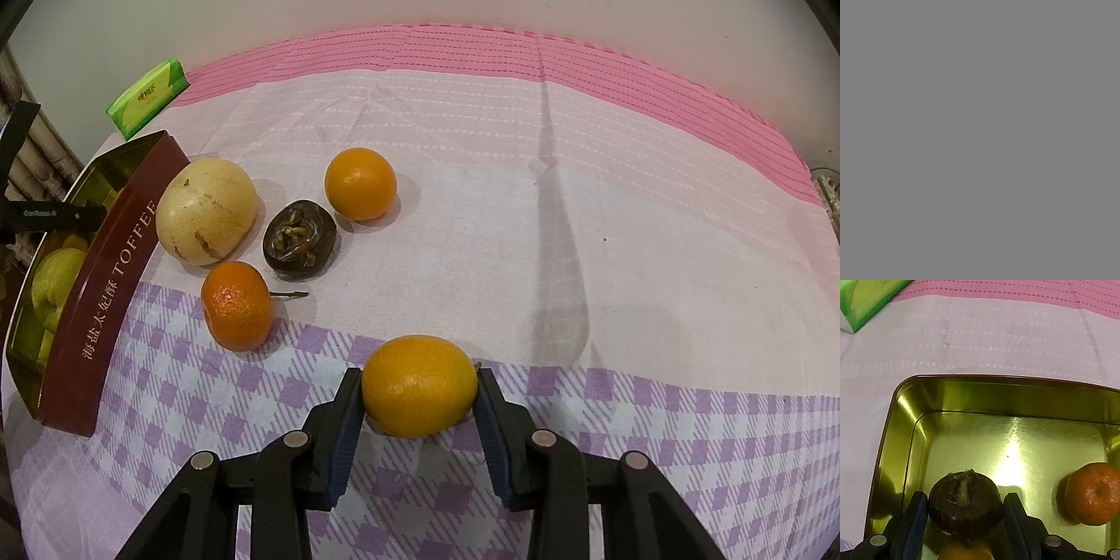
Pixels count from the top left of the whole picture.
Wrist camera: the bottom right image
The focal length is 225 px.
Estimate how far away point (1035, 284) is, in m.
0.210
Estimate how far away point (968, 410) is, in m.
0.155
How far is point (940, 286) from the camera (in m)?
0.216
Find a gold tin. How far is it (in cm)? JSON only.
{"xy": [1021, 391], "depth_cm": 12.2}
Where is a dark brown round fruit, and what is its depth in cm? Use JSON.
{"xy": [965, 506], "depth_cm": 10.8}
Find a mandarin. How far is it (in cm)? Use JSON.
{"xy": [1094, 493], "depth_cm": 10.8}
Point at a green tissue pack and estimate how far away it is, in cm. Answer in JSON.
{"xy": [863, 280], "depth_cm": 16.8}
